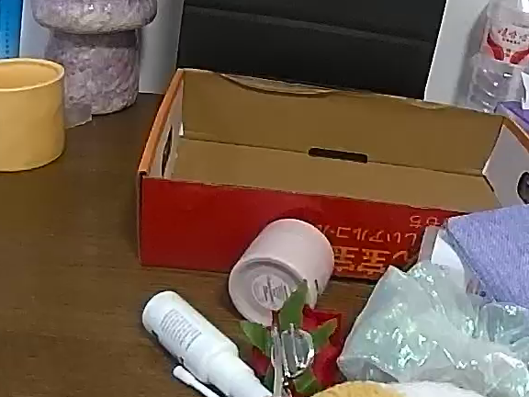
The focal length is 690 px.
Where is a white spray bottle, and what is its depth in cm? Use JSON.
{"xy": [195, 341], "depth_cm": 37.9}
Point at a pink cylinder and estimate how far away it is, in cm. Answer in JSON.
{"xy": [282, 265], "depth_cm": 40.9}
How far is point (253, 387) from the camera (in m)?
0.364
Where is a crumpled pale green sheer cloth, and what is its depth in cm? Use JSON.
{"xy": [443, 332], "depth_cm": 36.3}
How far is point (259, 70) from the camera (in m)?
0.668
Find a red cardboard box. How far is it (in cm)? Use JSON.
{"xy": [227, 226], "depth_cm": 46.1}
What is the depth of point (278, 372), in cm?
36.9
